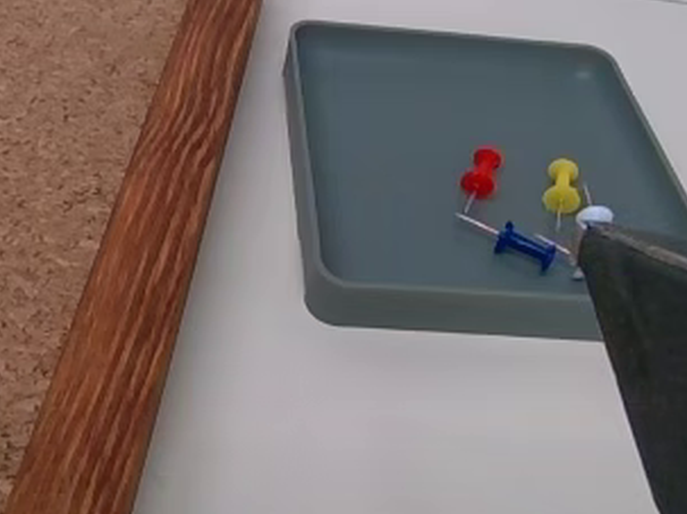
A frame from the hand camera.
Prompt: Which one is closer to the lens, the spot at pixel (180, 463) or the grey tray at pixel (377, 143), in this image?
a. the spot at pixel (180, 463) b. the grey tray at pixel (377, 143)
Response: a

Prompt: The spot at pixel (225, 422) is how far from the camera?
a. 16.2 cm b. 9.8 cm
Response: a

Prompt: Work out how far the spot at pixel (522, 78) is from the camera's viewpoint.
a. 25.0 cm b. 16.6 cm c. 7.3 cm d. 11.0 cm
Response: a

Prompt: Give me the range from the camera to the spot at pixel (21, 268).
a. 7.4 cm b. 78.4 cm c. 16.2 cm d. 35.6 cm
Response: c

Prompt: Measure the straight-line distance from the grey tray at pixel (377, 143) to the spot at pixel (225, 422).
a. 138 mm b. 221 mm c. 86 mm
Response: c

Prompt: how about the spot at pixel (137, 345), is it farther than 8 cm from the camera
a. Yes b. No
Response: a

